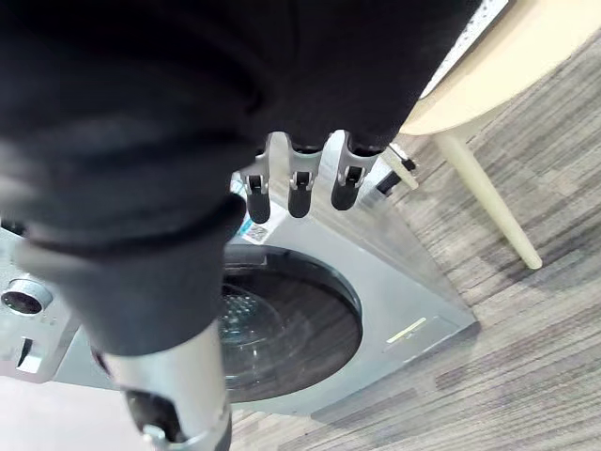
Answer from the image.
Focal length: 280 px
- Between pixel (190,341) and pixel (479,393), how much farther out is the latter?
- 0.475 m
- How far is pixel (251,163) from where the picture was taken?
- 0.065 m
- How far is pixel (479,393) from pixel (274,337)?
- 0.423 m
- Please determine how far apart pixel (365,376) and pixel (546,107) are.
- 0.762 m
- At what distance from the camera does pixel (340,363) appear?
- 0.535 m
